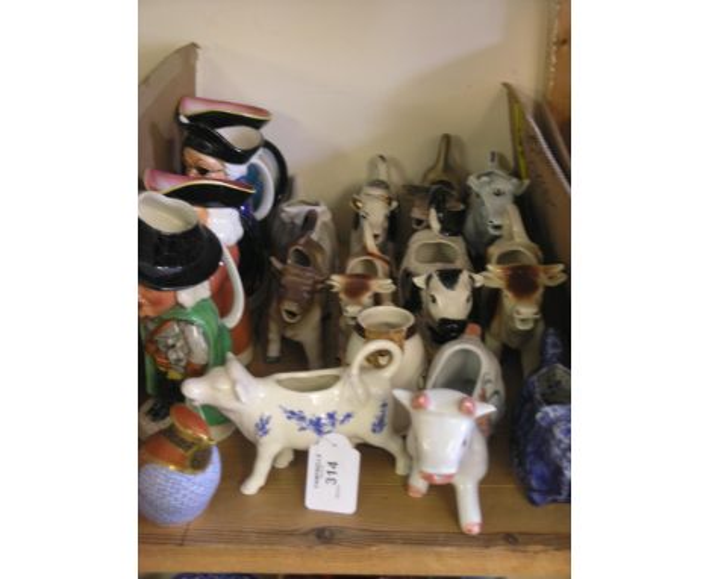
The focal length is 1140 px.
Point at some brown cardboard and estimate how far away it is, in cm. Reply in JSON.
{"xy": [164, 109], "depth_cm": 105.2}
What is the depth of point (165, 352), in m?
0.875
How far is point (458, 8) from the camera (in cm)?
109.5
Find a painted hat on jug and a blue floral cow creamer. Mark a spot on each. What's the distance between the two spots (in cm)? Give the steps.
Painted hat on jug: at (199, 188), depth ≈ 90.8 cm
Blue floral cow creamer: at (306, 406), depth ≈ 84.7 cm
Offset across the image ≈ 19.0 cm
Depth offset = 90.8 − 84.7 = 6.1 cm
Straight-line distance = √(offset across the image² + depth offset²) = √(19.0² + 6.1²) = 20.0 cm
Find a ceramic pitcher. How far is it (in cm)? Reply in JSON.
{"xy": [181, 306], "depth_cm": 86.4}
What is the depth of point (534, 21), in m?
1.104
